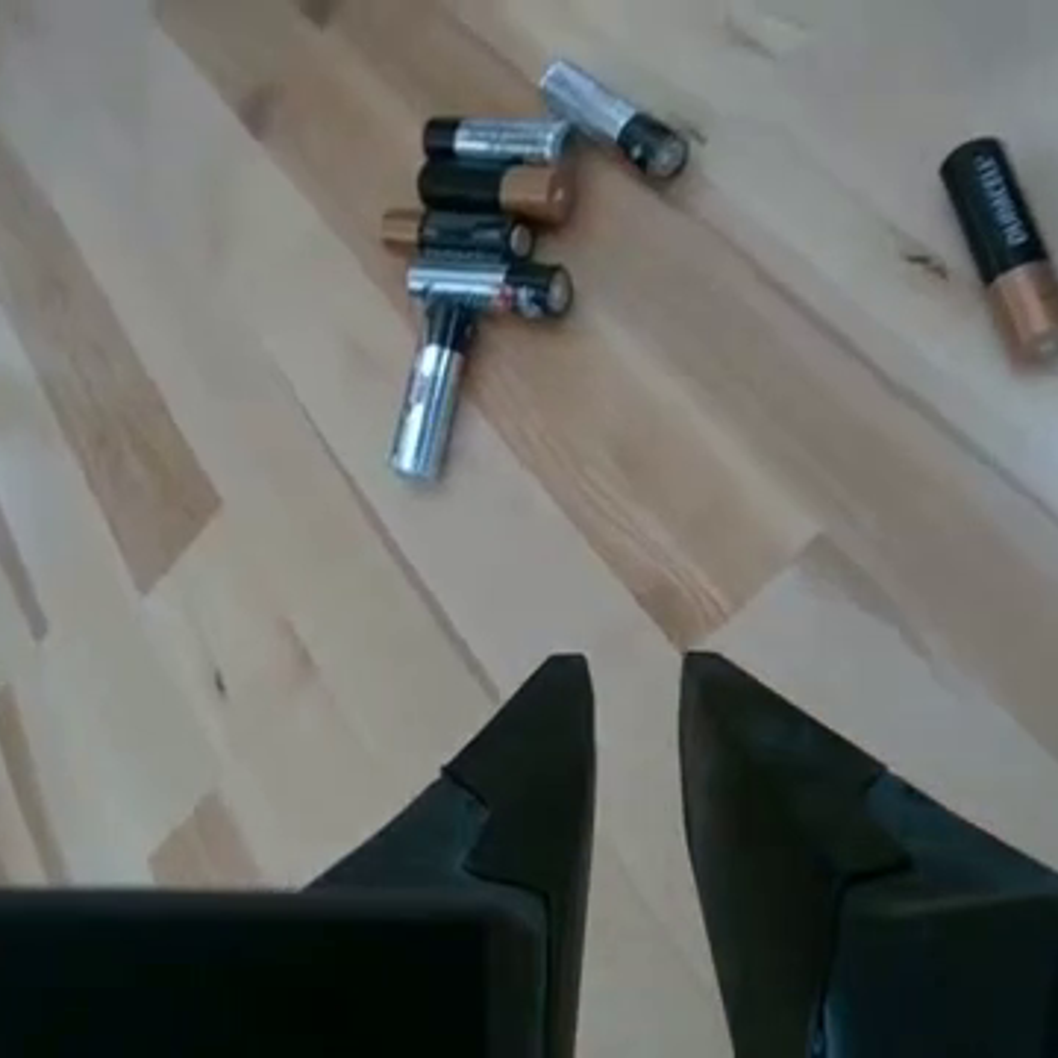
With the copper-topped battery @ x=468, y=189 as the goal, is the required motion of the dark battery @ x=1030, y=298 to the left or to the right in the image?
Left
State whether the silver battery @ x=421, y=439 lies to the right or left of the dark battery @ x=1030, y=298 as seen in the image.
Left
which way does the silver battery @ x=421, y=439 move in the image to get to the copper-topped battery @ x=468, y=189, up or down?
Up
